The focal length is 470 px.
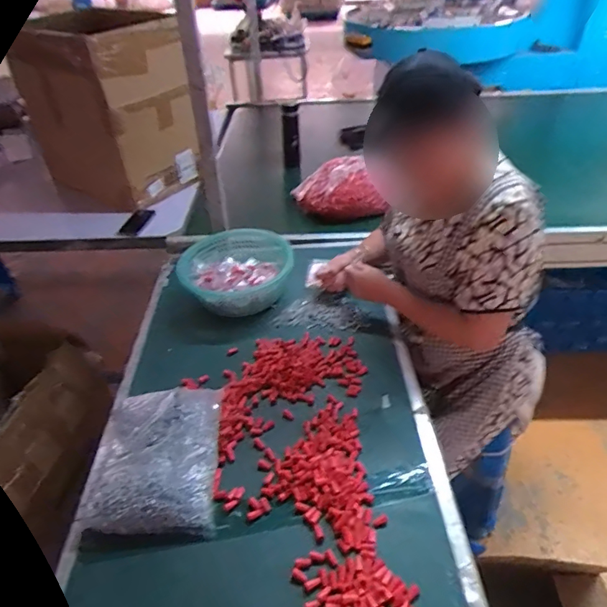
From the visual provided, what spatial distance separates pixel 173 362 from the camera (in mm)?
1033

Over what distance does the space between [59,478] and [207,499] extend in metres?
0.807

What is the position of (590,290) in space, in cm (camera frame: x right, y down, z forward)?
(112.3, -5.0, 185.7)

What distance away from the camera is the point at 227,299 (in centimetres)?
107.2

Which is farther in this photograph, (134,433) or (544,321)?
(544,321)

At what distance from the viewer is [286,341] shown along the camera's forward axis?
1.044 metres

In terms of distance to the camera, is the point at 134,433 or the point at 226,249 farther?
the point at 226,249

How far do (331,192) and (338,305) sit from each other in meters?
0.443

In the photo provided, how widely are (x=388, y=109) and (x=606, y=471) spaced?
1.451 m

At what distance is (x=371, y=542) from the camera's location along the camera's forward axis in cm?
71.0

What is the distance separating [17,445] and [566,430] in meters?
1.744

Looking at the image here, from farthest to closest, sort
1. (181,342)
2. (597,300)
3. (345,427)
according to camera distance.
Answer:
(597,300)
(181,342)
(345,427)

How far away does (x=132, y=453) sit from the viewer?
0.804 m

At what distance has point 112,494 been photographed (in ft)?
2.461

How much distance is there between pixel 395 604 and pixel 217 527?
28.3 centimetres

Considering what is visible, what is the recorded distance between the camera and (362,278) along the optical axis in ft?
3.659

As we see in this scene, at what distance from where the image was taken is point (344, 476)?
784mm

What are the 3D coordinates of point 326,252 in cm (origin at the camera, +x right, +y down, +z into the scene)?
(6.8, -14.9, 137.8)

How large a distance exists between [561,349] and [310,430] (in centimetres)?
148.5

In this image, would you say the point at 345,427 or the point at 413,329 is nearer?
the point at 345,427

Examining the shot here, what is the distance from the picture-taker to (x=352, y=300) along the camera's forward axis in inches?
45.02

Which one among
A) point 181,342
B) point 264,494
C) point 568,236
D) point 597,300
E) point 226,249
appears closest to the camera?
point 264,494

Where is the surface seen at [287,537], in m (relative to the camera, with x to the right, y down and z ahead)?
(-0.024, 0.360, 0.732)
